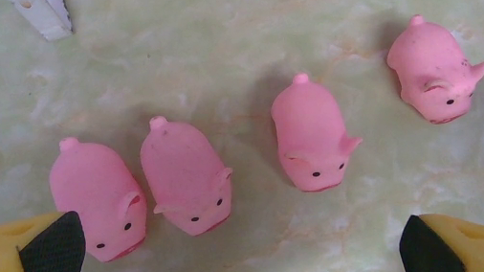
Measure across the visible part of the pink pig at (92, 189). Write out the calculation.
Real span ≈ 5.1 cm
Opposite edges: (61, 142), (133, 250)
Span in the image = √((133 - 61)² + (250 - 142)²) = 130 px
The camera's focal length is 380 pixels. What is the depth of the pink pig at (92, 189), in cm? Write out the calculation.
Distance = focal length × real span / span in the image = 380 × 5.1 / 130 = 14.9 cm
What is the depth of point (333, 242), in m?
0.16
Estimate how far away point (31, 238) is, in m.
0.07
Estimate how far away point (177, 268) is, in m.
0.16
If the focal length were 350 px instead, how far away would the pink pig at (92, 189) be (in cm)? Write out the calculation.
Distance = focal length × real span / span in the image = 350 × 5.1 / 130 = 13.7 cm
